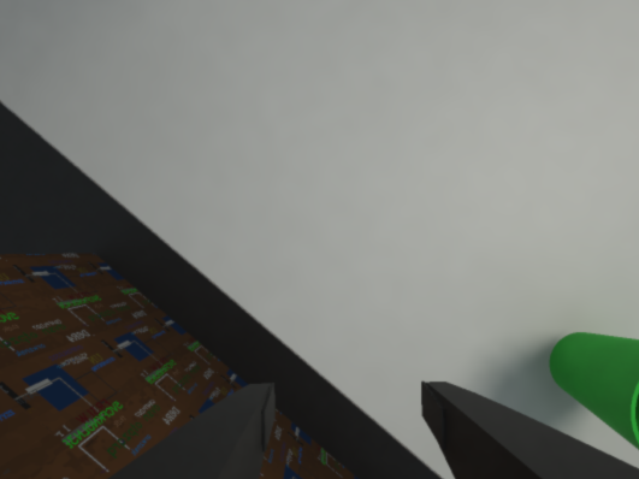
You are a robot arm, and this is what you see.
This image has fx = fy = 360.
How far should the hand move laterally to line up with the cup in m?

0.200 m to the right.

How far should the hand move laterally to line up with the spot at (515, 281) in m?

0.177 m to the right.

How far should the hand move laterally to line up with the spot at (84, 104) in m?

0.237 m to the left.

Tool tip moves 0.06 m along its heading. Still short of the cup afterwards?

Yes.

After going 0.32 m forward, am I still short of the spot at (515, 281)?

No.

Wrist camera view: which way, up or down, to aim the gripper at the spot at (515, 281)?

Up.

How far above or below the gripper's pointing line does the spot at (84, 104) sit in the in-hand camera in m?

0.195 m up.

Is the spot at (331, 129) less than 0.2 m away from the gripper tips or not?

No.

